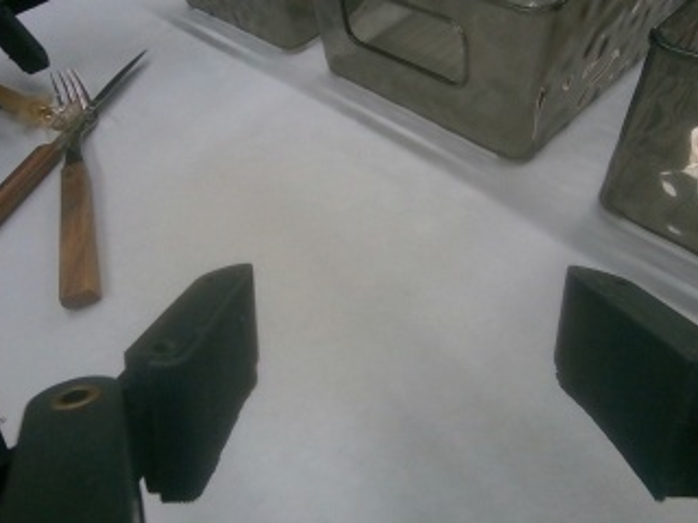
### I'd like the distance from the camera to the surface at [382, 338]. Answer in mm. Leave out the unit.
188

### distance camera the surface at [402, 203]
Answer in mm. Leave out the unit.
228

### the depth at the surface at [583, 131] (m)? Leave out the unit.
0.234

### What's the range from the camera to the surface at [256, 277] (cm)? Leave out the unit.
21.7

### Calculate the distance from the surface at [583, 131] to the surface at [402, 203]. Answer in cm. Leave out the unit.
10.0

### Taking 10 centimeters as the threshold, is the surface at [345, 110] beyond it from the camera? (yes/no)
yes

